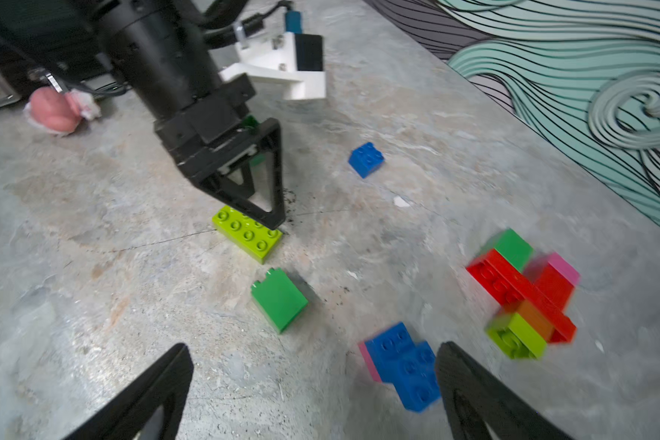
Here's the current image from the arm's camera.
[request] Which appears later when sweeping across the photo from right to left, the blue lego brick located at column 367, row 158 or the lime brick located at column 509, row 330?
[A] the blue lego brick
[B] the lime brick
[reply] [A]
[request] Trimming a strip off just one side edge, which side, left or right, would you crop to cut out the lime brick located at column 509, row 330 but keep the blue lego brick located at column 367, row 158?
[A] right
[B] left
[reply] [A]
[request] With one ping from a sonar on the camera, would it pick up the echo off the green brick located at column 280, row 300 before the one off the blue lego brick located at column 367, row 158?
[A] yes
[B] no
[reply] [A]
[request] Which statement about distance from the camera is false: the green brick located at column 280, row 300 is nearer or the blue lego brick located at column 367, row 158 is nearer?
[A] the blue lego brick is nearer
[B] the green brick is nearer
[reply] [A]
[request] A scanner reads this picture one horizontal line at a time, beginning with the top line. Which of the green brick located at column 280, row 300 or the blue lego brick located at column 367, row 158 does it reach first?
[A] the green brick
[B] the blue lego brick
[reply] [B]
